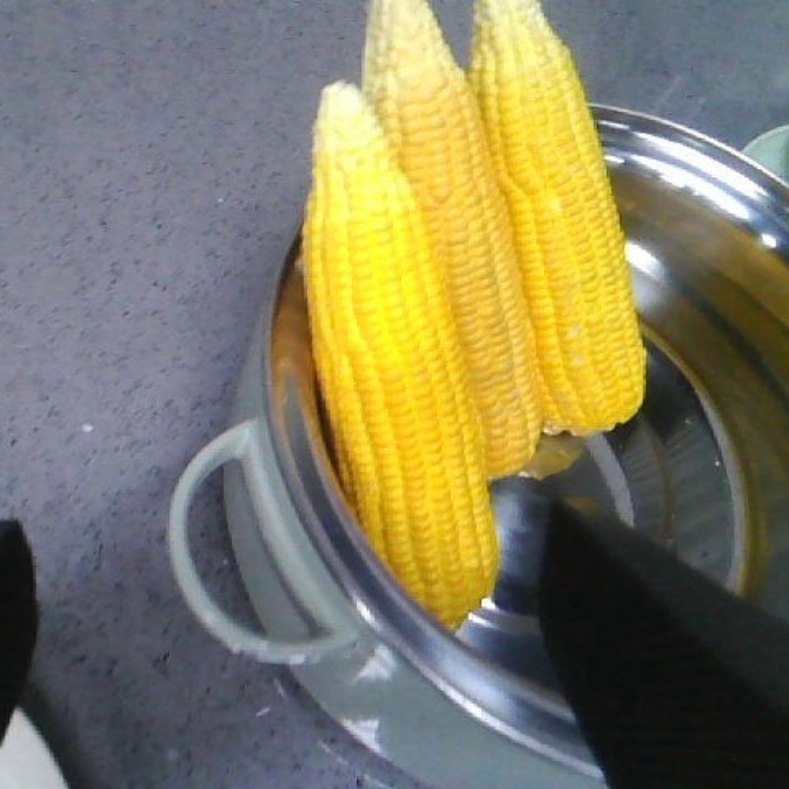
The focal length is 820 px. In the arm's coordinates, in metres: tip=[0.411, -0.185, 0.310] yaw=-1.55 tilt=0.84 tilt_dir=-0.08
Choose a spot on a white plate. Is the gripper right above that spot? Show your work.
White plate: at (25, 765)
Going straight down, the gripper lands at: (225, 654)
Gap right in the picture ≈ -0.061 m
Gap up in the picture ≈ -0.026 m
Picture right, in the arm's axes = (cos(yaw), sin(yaw)) = (cos(-1.55), sin(-1.55)) = (0.021, -1.000)
Picture up, in the arm's axes = (-sin(yaw), cos(yaw)) = (1.000, 0.021)
Move = gap right × picture right + gap up × picture up = -0.061 × (0.021, -1.000) + (-0.026) × (1.000, 0.021) = (-0.027, 0.060) m
Target = tip + move = (0.411, -0.185) + (-0.027, 0.060) = (0.384, -0.125) m
Distance to move = √((-0.027)² + 0.060²) = 0.066 m
Lined up (within 0.02 m)? 0.066 ≥ 0.02, so no
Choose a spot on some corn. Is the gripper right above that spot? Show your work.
Corn: at (390, 360)
Going straight down, the gripper lands at: (225, 654)
Gap right in the picture ≈ 0.046 m
Gap up in the picture ≈ 0.082 m
Picture right, in the arm's axes = (cos(yaw), sin(yaw)) = (cos(-1.55), sin(-1.55)) = (0.021, -1.000)
Picture up, in the arm's axes = (-sin(yaw), cos(yaw)) = (1.000, 0.021)
Move = gap right × picture right + gap up × picture up = 0.046 × (0.021, -1.000) + 0.082 × (1.000, 0.021) = (0.083, -0.044) m
Target = tip + move = (0.411, -0.185) + (0.083, -0.044) = (0.494, -0.229) m
Distance to move = √(0.083² + (-0.044)²) = 0.094 m
Lined up (within 0.02 m)? 0.094 ≥ 0.02, so no
